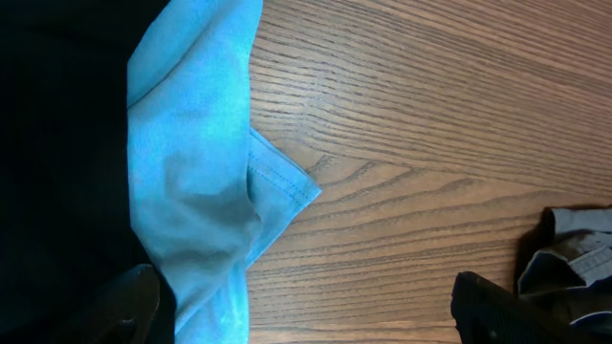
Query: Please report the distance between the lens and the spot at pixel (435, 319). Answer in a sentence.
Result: It's 25.0 centimeters away.
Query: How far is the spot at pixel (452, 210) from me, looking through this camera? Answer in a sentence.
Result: It's about 23.1 centimeters away.
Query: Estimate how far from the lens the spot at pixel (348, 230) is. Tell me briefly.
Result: Approximately 20.9 centimeters.
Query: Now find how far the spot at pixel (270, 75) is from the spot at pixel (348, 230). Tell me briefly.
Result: 11.1 centimeters or so.
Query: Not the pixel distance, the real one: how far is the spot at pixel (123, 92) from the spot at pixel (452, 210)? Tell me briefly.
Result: Roughly 22.1 centimeters.
